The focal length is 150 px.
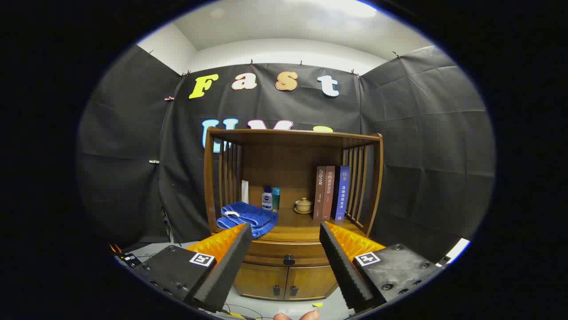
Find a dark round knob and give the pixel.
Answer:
(289, 258)

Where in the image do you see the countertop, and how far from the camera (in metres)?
(293, 229), 0.494 metres

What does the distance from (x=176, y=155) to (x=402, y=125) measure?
183.8cm

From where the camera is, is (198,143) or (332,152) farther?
(198,143)

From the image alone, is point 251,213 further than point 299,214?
No

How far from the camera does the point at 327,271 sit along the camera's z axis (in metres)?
0.383

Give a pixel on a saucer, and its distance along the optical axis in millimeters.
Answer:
[303, 211], 656 millimeters

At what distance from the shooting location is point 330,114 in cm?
112.2

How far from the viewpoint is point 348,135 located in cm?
40.3

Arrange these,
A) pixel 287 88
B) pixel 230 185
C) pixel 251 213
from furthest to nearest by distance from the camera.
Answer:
pixel 287 88, pixel 230 185, pixel 251 213

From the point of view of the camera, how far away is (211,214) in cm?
41.0

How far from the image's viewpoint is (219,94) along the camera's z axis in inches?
42.40

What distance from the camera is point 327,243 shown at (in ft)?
0.356

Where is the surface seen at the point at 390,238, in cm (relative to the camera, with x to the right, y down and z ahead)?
(74.0, 59.4, 71.0)

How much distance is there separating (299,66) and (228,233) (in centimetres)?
158.1

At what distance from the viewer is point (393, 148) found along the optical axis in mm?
820

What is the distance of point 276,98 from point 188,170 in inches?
40.95

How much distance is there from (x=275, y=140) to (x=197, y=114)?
1006 millimetres

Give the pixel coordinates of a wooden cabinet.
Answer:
(293, 147)

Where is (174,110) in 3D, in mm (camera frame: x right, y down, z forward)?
(-1134, -638, 1020)

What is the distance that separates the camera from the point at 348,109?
1126mm

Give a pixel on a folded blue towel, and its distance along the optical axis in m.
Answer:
(248, 215), 0.476 m

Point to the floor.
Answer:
(239, 311)
